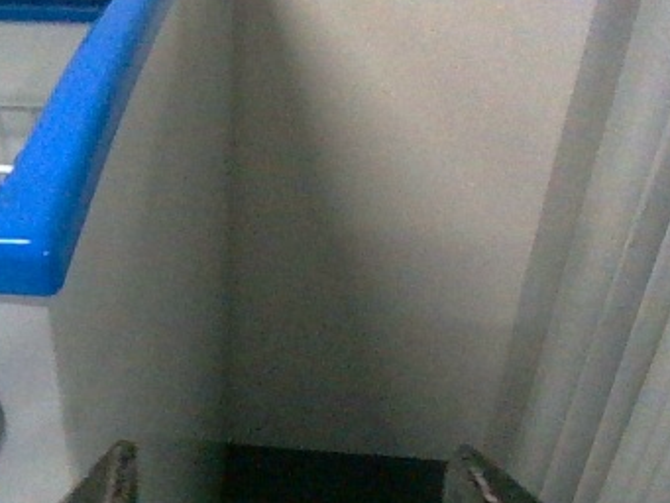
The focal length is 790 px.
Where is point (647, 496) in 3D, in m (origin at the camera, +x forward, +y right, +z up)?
(0.630, 0.238, -0.190)

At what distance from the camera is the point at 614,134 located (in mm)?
711

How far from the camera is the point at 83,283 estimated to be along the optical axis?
0.331 m

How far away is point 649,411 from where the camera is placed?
0.635 metres

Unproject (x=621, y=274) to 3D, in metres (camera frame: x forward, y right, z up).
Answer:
(0.676, 0.231, -0.020)

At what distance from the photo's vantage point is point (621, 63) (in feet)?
2.539

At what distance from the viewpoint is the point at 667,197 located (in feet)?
2.089

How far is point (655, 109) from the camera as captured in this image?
25.33 inches

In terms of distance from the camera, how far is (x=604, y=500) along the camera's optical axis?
0.697 m

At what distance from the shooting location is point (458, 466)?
97mm

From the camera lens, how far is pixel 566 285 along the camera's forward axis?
788mm

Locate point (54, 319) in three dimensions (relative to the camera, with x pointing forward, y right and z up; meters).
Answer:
(0.296, -0.111, -0.027)
